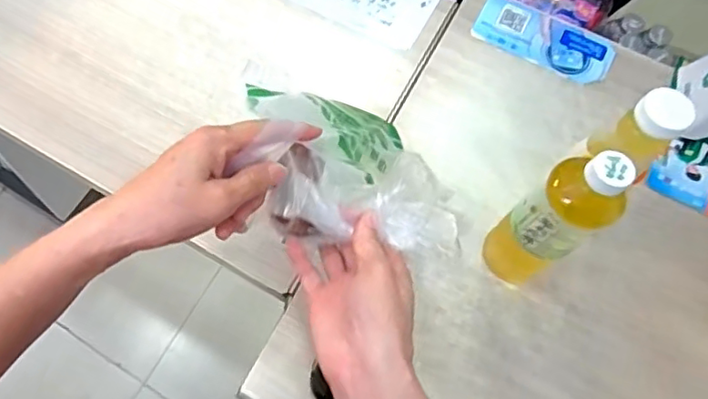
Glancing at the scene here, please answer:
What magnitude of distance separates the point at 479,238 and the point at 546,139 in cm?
16.3

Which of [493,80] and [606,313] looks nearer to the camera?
[606,313]

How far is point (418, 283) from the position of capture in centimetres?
64.0

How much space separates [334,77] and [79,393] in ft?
3.370

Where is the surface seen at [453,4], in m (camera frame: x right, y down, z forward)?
(0.128, -0.257, 0.781)

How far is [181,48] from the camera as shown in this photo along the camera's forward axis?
0.714m

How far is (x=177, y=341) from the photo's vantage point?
140.3 centimetres

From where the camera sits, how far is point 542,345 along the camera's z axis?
2.078 feet

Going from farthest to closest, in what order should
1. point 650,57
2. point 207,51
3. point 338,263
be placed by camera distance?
point 650,57 > point 207,51 > point 338,263

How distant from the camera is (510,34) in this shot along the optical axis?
0.780 meters

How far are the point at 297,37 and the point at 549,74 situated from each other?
0.313m

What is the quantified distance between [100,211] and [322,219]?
0.550 ft

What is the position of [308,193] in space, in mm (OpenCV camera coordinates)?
(-36, -5, 457)

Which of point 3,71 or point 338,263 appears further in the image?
point 3,71

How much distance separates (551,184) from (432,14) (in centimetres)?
34.7

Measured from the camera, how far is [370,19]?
30.07 inches

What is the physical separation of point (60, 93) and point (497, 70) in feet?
1.755

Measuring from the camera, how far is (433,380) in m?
0.603

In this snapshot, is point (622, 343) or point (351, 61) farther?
point (351, 61)

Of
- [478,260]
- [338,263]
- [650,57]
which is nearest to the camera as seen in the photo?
[338,263]

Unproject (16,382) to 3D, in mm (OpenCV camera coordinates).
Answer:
(-743, 401, 1278)

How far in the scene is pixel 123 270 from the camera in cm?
135.9

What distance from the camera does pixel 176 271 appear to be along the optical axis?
4.610 feet
